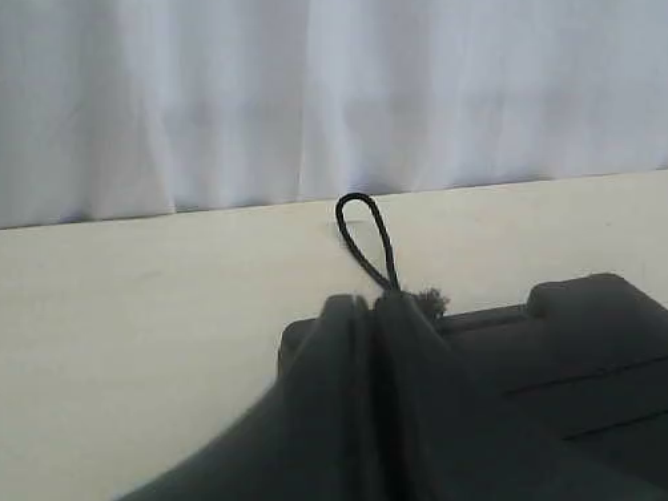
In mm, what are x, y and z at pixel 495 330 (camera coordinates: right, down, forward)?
(100, 49, 407)

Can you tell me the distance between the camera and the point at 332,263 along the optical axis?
60.3cm

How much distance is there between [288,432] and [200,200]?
0.628m

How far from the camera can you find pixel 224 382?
0.457 metres

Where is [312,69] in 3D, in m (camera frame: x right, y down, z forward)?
(-0.022, -0.181, 0.643)

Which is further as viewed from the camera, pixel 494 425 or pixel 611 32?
pixel 611 32

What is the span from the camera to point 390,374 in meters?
0.089

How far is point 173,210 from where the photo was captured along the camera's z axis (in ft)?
2.228

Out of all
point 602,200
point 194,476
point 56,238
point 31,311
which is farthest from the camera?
point 602,200

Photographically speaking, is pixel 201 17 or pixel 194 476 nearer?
pixel 194 476

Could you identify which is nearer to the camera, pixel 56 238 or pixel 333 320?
pixel 333 320

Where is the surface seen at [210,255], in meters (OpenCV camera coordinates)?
(-0.113, 0.004, 0.610)

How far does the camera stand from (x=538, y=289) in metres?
0.453

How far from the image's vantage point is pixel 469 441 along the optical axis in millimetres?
69

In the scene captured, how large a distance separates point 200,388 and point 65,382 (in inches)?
3.46

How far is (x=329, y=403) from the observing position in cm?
8.0

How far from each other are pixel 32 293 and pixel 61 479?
211 millimetres

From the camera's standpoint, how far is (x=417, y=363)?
0.292ft

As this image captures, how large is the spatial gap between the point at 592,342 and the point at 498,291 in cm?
17.1

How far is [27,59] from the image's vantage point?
1.852 feet

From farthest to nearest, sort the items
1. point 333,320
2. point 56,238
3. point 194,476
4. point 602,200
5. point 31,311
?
point 602,200
point 56,238
point 31,311
point 333,320
point 194,476

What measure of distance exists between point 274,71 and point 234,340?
278mm

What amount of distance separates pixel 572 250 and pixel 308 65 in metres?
0.320
